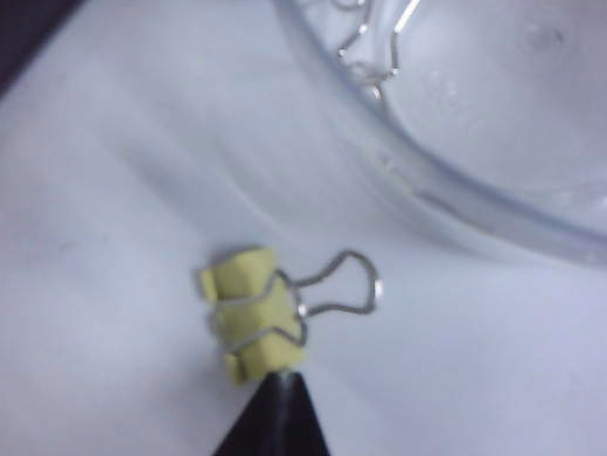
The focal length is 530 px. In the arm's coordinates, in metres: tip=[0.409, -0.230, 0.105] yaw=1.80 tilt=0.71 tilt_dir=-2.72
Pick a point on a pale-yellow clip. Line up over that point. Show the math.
Pale-yellow clip: at (256, 311)
Spot straight below the gripper: (313, 368)
Error right in the image: about -0.013 m
Error up in the image: about 0.012 m
Image right, in the arm's axes = (cos(yaw), sin(yaw)) = (cos(1.80), sin(1.80)) = (-0.227, 0.974)
Image up, in the arm's axes = (-sin(yaw), cos(yaw)) = (-0.974, -0.227)
Move = error right * image right + error up * image up = -0.013 * (-0.227, 0.974) + 0.012 * (-0.974, -0.227) = (-0.009, -0.015) m
Goal = tip + move = (0.409, -0.230) + (-0.009, -0.015) = (0.400, -0.245) m
Distance to move = sqrt((-0.009)^2 + (-0.015)^2) = 0.017 m
Lined up before the move (within 0.02 m)? 0.017 < 0.02, so yes
